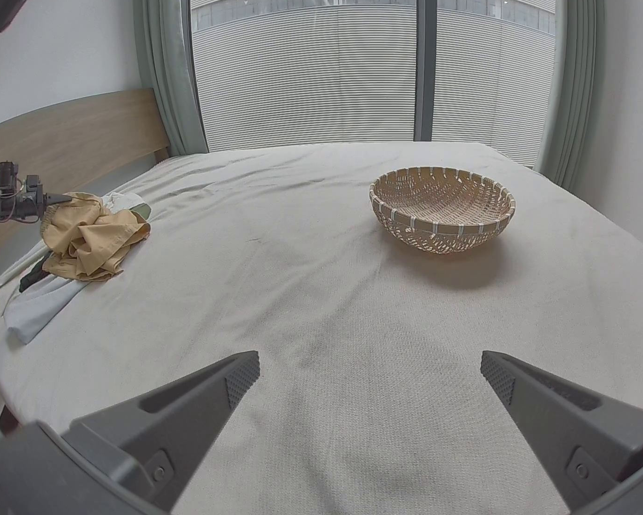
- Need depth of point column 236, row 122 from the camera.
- About 55.8 in.
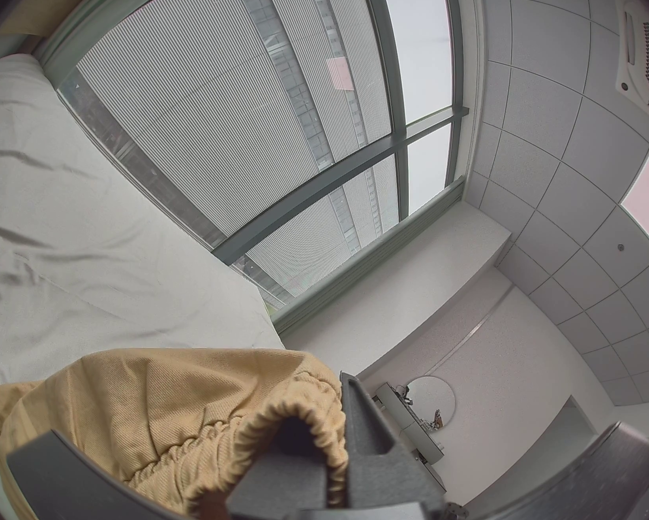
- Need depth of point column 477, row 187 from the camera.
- About 78.0 in.
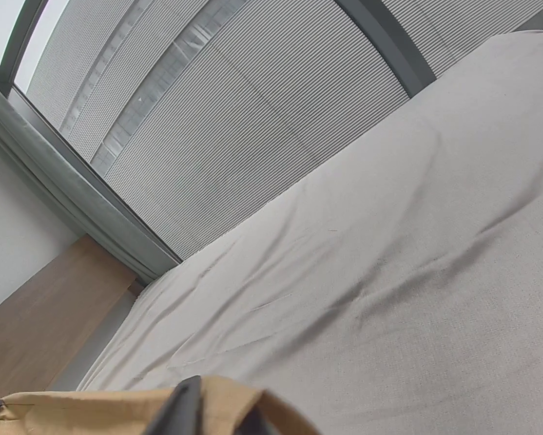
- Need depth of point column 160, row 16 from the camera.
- About 34.7 in.
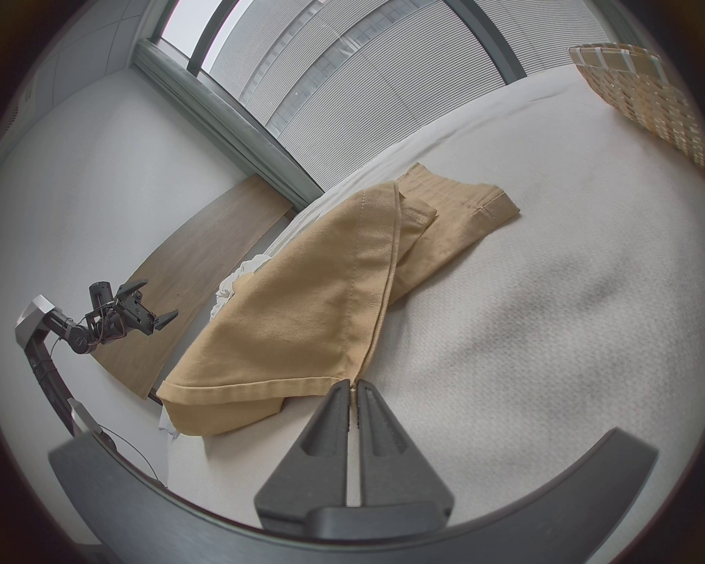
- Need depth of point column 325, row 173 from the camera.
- About 50.3 in.
